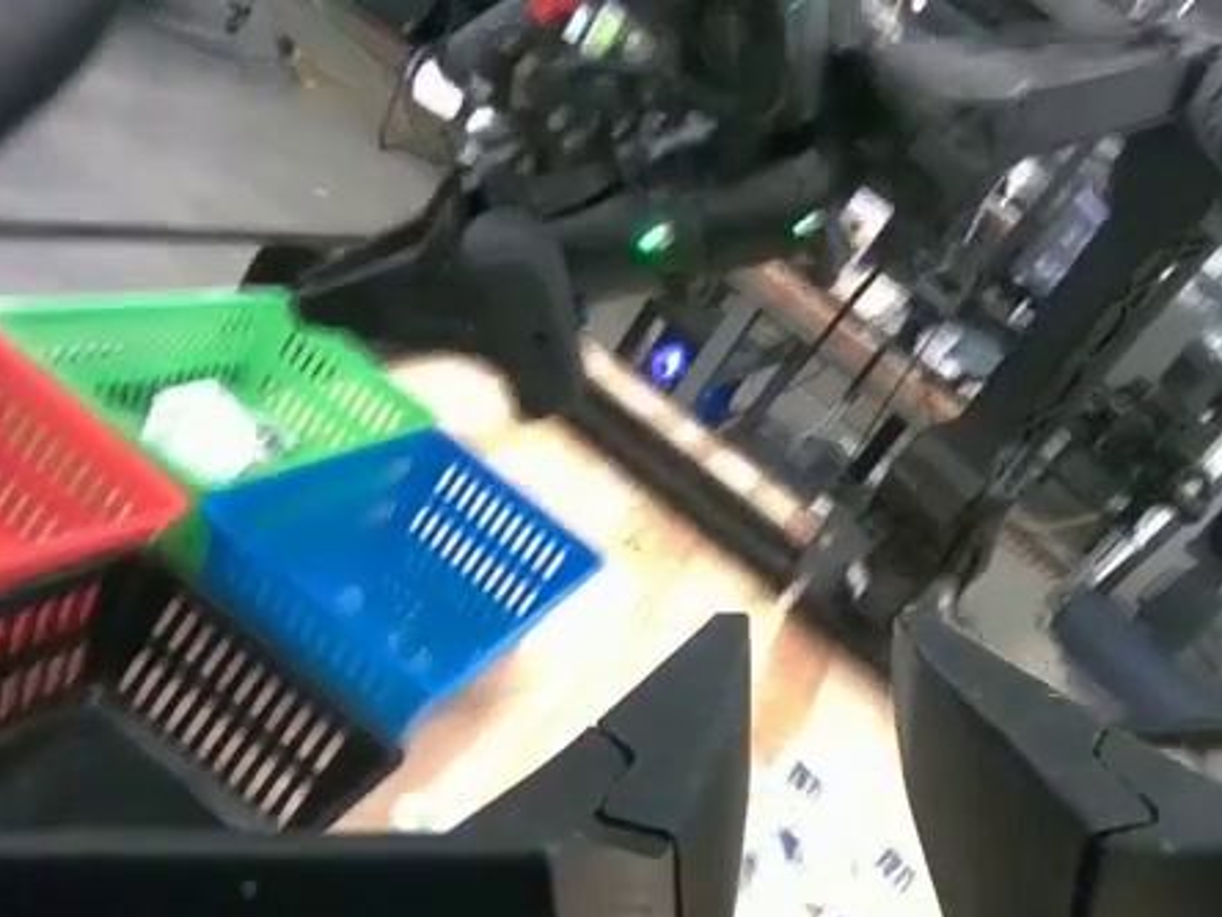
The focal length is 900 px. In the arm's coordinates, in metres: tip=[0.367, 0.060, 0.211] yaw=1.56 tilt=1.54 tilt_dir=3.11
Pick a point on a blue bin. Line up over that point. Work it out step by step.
Blue bin: at (394, 565)
Going straight down, the gripper lands: below the image
Error right in the image ≈ -0.086 m
Error up in the image ≈ 0.293 m
Image right, in the arm's axes = (cos(yaw), sin(yaw)) = (cos(1.56), sin(1.56)) = (0.011, 1.000)
Image up, in the arm's axes = (-sin(yaw), cos(yaw)) = (-1.000, 0.011)
Move = error right * image right + error up * image up = -0.086 * (0.011, 1.000) + 0.293 * (-1.000, 0.011) = (-0.294, -0.083) m
Target = tip + move = (0.367, 0.060) + (-0.294, -0.083) = (0.073, -0.023) m
Length of the move = sqrt((-0.294)^2 + (-0.083)^2) = 0.305 m
Lined up to begin with (within 0.02 m)? 0.305 >= 0.02, so no
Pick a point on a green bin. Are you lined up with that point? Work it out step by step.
Green bin: at (125, 345)
Going straight down, the gripper lands: below the image
Error right in the image ≈ -0.228 m
Error up in the image ≈ 0.286 m
Image right, in the arm's axes = (cos(yaw), sin(yaw)) = (cos(1.56), sin(1.56)) = (0.011, 1.000)
Image up, in the arm's axes = (-sin(yaw), cos(yaw)) = (-1.000, 0.011)
Move = error right * image right + error up * image up = -0.228 * (0.011, 1.000) + 0.286 * (-1.000, 0.011) = (-0.289, -0.225) m
Target = tip + move = (0.367, 0.060) + (-0.289, -0.225) = (0.078, -0.165) m
Length of the move = sqrt((-0.289)^2 + (-0.225)^2) = 0.366 m
Lined up (within 0.02 m)? 0.366 >= 0.02, so no
